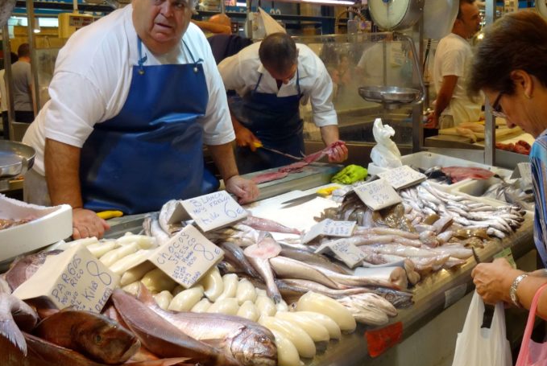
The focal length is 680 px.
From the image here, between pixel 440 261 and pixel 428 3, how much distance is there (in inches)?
131

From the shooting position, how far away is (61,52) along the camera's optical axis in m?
3.27

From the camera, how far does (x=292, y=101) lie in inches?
208

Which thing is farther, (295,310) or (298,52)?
(298,52)

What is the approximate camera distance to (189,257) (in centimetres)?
224

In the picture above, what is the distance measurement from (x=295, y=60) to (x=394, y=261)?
8.64 feet

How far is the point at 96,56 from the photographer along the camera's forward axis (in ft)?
10.3

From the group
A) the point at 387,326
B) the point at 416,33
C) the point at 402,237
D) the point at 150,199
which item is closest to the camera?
the point at 387,326

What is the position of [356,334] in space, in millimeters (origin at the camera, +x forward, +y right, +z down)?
(2027, 247, 450)

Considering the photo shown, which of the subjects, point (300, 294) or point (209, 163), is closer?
point (300, 294)

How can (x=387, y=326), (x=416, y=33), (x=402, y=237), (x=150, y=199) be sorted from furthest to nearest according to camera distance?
(x=416, y=33) > (x=150, y=199) > (x=402, y=237) > (x=387, y=326)

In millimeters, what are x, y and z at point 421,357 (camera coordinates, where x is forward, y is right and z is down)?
(2501, 546, 643)

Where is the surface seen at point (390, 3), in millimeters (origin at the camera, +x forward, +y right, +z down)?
(4578, 792, -1218)

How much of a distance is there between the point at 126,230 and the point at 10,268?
0.87 meters

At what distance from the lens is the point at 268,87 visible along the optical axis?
206 inches

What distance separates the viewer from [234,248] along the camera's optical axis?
2467mm

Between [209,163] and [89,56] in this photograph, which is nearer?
[89,56]

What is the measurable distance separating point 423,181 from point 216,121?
121cm

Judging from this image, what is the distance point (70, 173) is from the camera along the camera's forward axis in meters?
3.13

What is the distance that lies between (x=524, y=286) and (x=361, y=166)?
9.14 feet

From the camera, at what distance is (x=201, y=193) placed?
3650mm

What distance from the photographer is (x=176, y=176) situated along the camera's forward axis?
3.44m

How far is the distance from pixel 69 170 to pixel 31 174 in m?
0.53
